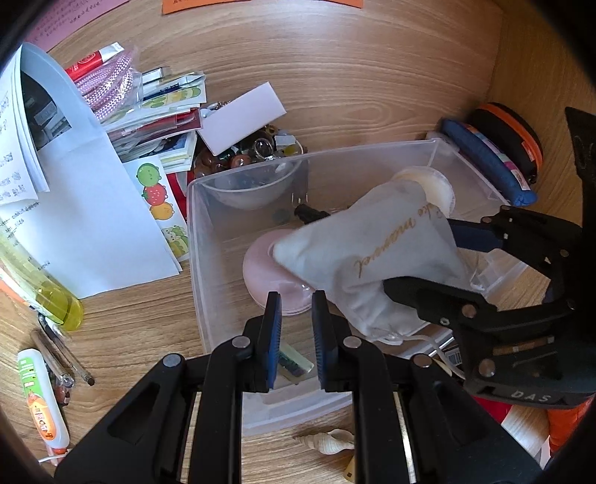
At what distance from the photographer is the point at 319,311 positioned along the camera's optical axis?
3.86 inches

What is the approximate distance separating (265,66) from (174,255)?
210 mm

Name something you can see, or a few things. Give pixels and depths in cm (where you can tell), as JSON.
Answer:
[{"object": "pink round dish", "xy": [260, 274], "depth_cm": 14.8}, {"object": "clear plastic bin", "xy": [194, 238]}]

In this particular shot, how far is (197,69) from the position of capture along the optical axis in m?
0.16

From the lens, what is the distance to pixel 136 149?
115 millimetres

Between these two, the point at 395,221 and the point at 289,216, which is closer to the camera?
the point at 395,221

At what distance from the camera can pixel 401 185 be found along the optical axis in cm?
12.1

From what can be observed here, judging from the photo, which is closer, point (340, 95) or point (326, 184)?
point (326, 184)

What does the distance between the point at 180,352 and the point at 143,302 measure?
62mm

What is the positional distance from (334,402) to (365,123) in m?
0.32

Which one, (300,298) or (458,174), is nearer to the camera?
(300,298)

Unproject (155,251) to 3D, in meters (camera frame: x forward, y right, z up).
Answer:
(0.166, -0.120, -0.008)

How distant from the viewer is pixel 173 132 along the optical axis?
0.410 ft

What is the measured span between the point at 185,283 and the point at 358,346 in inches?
6.49

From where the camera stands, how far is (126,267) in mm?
163

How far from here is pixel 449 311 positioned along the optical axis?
83mm

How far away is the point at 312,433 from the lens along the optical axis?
11.6cm

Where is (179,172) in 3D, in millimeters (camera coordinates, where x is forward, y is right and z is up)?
(147, -87, 51)
